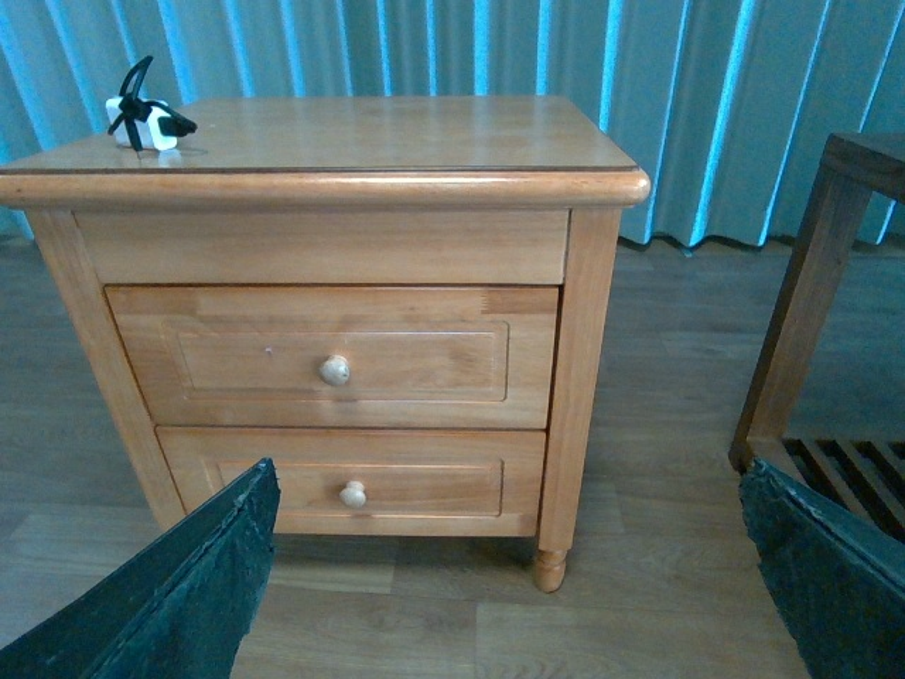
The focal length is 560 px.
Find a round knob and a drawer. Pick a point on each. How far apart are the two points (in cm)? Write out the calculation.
Round knob: at (354, 495), depth: about 55.3 cm
Drawer: at (429, 481), depth: about 56.3 cm
Difference across the image: about 7.4 cm
Depth difference = 56.3 - 55.3 = 1.0 cm
Total distance = sqrt(difference across the image^2 + depth difference^2) = sqrt(7.4^2 + 1.0^2) = 7.5 cm
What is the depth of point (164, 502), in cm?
58.8
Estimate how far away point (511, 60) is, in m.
1.337
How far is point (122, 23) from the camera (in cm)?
132.0
